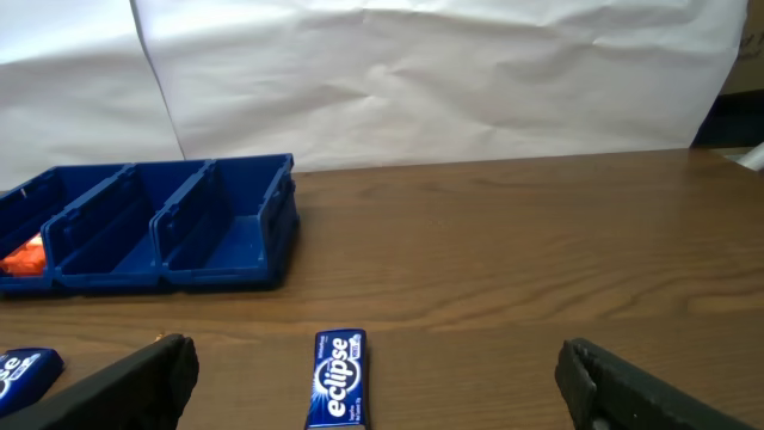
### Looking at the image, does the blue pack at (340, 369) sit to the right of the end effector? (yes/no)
No.

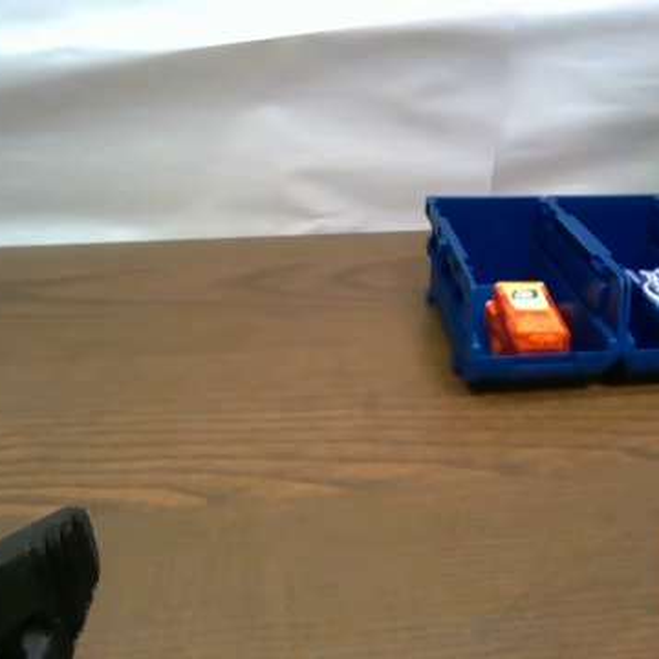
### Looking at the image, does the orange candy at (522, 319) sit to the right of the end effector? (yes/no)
Yes.

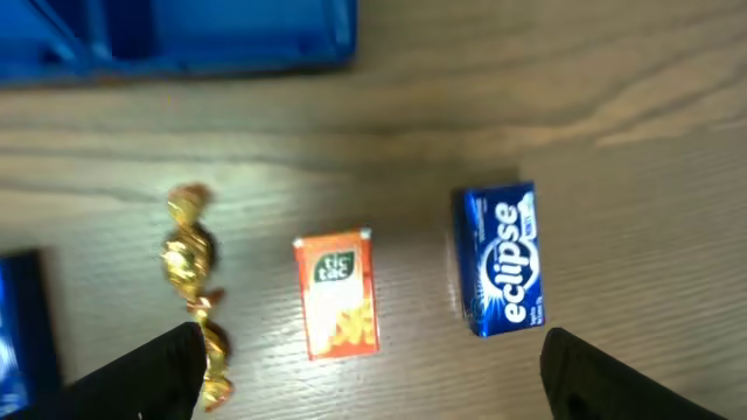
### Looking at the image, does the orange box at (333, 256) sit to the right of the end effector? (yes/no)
No.

